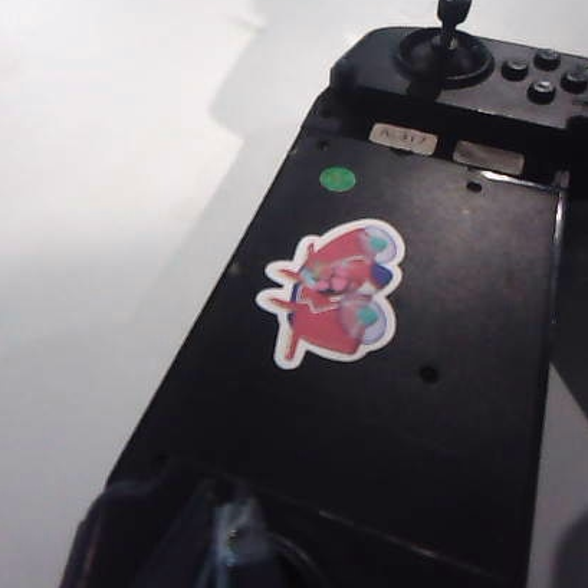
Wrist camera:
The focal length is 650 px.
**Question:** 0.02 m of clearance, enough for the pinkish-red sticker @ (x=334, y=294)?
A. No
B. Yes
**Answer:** A

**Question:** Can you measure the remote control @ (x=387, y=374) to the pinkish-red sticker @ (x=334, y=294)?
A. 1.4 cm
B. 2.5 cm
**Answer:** B

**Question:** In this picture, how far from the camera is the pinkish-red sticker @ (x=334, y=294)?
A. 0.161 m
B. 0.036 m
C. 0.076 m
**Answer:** A

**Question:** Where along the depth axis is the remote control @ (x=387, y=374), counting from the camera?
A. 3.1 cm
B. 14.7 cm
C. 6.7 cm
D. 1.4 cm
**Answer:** B

